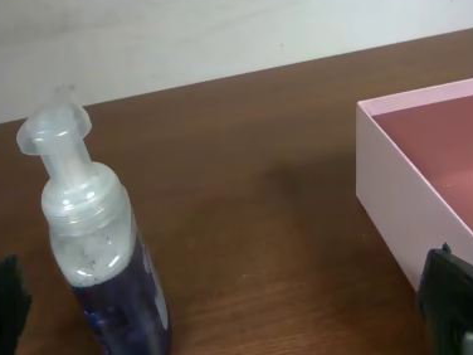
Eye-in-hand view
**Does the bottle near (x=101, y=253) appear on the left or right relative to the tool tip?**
Left

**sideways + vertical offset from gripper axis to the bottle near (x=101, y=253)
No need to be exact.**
Left: 6 centimetres and down: 7 centimetres

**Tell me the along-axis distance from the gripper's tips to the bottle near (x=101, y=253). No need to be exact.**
Roughly 8 centimetres

